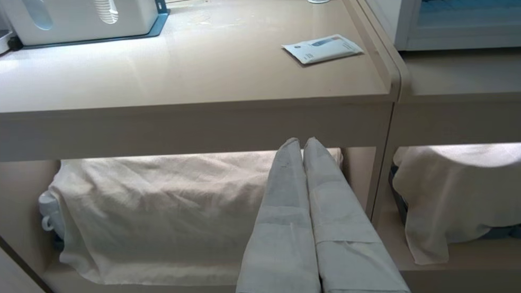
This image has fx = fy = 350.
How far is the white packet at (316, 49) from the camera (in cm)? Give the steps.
Real size ≈ 12.0 cm
Opposite edges: (292, 55), (354, 42)
Apparent size = √((354 - 292)² + (55 - 42)²) = 63 px
Distance = focal length × real size / apparent size = 350 × 12.0 / 63 = 66.7 cm
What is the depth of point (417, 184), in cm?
85.6
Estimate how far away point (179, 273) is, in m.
0.867
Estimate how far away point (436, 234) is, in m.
0.833
